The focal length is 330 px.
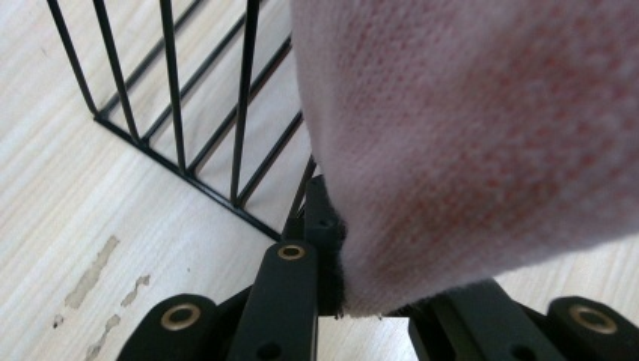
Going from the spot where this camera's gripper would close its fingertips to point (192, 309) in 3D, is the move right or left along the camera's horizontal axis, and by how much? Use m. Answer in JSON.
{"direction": "left", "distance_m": 0.034}

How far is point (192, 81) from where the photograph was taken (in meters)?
0.193

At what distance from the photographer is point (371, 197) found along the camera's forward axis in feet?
0.218

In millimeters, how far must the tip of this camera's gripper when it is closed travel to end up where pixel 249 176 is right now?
83

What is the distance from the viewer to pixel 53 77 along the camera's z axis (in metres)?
0.197

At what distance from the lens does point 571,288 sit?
16.9 centimetres

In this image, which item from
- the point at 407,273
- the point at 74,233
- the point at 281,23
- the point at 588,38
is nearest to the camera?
the point at 588,38

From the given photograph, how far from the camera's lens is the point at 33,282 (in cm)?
16.8

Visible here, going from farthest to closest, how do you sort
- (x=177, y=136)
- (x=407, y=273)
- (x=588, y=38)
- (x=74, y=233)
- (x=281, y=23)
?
(x=281, y=23) → (x=74, y=233) → (x=177, y=136) → (x=407, y=273) → (x=588, y=38)

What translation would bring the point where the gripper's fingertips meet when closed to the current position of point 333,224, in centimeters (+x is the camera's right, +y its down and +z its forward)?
(-0.6, 0.4, -2.8)

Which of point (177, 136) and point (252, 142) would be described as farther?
point (252, 142)

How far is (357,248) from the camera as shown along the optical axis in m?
0.073

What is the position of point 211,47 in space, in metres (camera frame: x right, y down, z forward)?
(-0.067, -0.082, 0.201)

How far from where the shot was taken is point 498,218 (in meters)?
0.048

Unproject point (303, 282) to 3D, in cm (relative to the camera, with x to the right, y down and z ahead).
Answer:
(-0.3, 2.1, 6.6)

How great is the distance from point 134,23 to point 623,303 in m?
0.320

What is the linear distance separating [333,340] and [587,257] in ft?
0.461

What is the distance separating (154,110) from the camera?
0.191 meters

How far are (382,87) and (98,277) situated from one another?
0.573 feet

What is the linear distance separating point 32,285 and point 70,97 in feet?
0.352

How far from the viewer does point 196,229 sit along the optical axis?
17.4cm

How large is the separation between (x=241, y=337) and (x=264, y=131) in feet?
0.480

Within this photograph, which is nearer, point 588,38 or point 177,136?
point 588,38

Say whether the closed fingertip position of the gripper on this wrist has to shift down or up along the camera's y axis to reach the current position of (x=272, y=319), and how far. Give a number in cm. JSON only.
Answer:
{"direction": "down", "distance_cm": 1.7}

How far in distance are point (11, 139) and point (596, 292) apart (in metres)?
0.332

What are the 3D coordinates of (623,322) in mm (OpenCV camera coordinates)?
(52, 25, 56)
